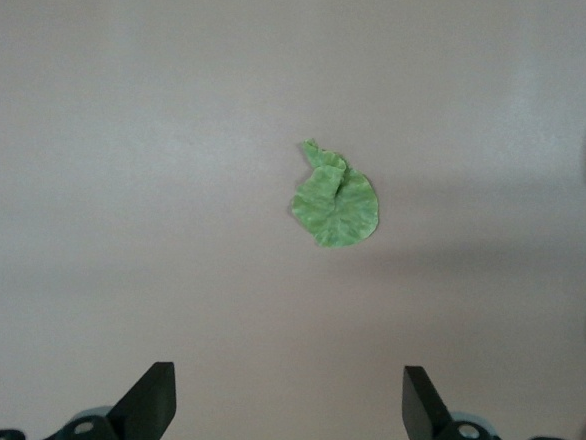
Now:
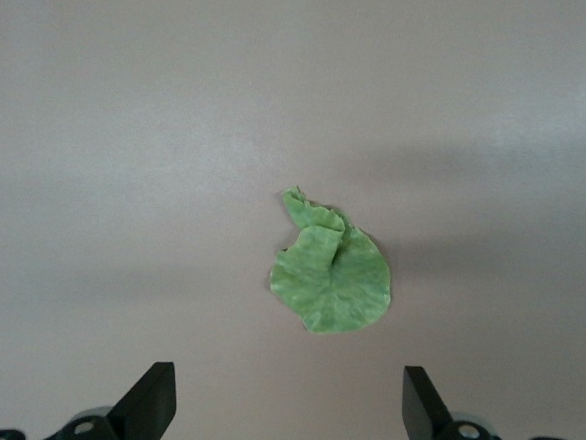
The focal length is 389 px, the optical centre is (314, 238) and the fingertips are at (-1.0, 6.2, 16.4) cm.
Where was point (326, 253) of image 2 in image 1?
[333, 185]
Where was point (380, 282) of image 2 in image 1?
[370, 209]
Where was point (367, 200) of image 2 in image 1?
[363, 149]
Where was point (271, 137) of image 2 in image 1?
[295, 103]
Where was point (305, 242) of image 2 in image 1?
[317, 177]
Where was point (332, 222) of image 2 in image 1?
[337, 163]
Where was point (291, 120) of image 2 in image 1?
[309, 91]
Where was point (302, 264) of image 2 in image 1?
[315, 194]
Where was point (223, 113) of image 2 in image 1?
[260, 85]
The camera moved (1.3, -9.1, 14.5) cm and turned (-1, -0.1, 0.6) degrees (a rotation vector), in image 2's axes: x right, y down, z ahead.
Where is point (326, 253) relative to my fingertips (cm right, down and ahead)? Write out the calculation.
In image 1: (333, 185)
Lens distortion: small
With the camera's turn undone = (333, 185) rotated by (1, 0.1, -0.6) degrees = (333, 178)
Parallax in y = 178 - 253 = -75 px
Pixels from centre = 178 - 238 = -60 px
Depth = (focal length * move down - pixels from centre * move ahead) / parallax = (389 * (-9.1) - (-60) * 14.5) / (-75) = (-3539.9 - (-870)) / (-75) = -2669.9 / (-75) = 35.6 cm
Right of the camera = (x - centre x) * depth / focal length = (326 - 314) * 35.6 / 389 = 1.1 cm
Down from the camera = (y - centre y) * depth / focal length = (253 - 238) * 35.6 / 389 = 1.4 cm
Offset = (right, down, depth) - fingertips = (1.1, 1.4, 35.6) - (-1.0, 6.2, 16.4) = (2.1, -4.8, 19.2) cm
Would closing now pinch that exact spot? no
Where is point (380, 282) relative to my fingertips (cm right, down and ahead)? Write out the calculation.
In image 1: (370, 209)
Lens distortion: small
With the camera's turn undone = (370, 209) rotated by (1, 0.1, -0.6) degrees = (370, 202)
Parallax in y = 202 - 282 = -80 px
Pixels from centre = 202 - 238 = -36 px
Depth = (focal length * move down - pixels from centre * move ahead) / parallax = (389 * (-9.1) - (-36) * 14.5) / (-80) = (-3539.9 - (-522)) / (-80) = -3017.9 / (-80) = 37.7 cm
Right of the camera = (x - centre x) * depth / focal length = (380 - 314) * 37.7 / 389 = 6.4 cm
Down from the camera = (y - centre y) * depth / focal length = (282 - 238) * 37.7 / 389 = 4.3 cm
Offset = (right, down, depth) - fingertips = (6.4, 4.3, 37.7) - (-1.0, 6.2, 16.4) = (7.4, -1.9, 21.3) cm
Would closing now pinch that exact spot? no
